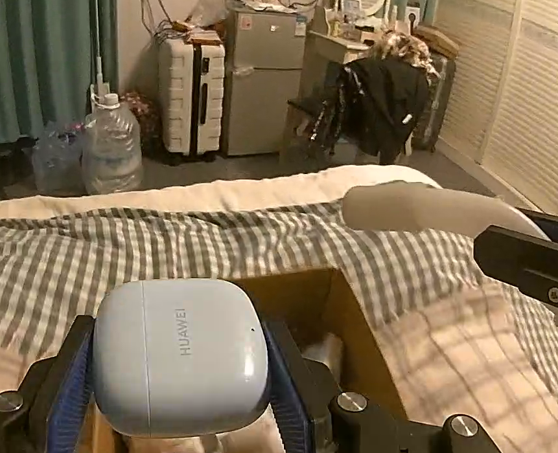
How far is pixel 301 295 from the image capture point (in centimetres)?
38.0

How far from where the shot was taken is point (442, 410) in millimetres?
329

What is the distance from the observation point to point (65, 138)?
164.7 cm

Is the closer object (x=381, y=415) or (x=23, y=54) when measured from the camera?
(x=381, y=415)

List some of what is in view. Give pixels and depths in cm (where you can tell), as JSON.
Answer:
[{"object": "white suitcase", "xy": [191, 101], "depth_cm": 180.9}, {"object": "open brown cardboard box", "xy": [356, 313], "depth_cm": 33.8}, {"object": "clear water jug", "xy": [112, 146]}, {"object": "small grey fridge", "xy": [262, 81], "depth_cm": 193.6}]

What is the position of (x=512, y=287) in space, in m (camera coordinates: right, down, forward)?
(0.354, 0.087, 0.515)

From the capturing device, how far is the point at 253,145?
211.3 cm

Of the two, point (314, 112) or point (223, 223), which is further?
point (314, 112)

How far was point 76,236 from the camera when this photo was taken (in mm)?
456

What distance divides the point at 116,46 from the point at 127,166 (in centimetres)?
79.4

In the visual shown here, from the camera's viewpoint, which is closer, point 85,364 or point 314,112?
point 85,364

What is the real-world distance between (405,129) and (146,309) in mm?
1483

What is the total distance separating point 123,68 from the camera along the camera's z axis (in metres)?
1.954

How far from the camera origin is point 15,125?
1.838 meters

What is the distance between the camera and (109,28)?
1.797 metres

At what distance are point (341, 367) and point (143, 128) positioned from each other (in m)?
1.814

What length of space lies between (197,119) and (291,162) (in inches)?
20.12

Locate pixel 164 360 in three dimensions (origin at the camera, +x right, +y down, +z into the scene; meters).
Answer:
(-0.027, 0.033, 0.090)
